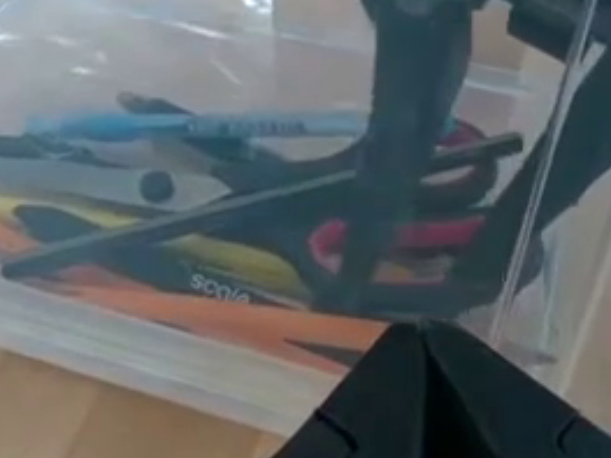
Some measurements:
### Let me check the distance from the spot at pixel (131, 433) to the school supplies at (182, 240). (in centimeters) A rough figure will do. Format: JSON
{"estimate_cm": 6}

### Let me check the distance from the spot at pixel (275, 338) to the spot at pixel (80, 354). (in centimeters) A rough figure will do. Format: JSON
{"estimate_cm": 5}

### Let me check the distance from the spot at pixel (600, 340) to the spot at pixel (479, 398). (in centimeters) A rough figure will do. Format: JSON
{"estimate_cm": 16}

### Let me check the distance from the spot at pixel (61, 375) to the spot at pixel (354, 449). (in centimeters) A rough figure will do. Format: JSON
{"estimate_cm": 16}

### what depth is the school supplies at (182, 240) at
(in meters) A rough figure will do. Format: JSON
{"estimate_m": 0.23}

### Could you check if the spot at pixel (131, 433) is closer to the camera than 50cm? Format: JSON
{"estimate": true}

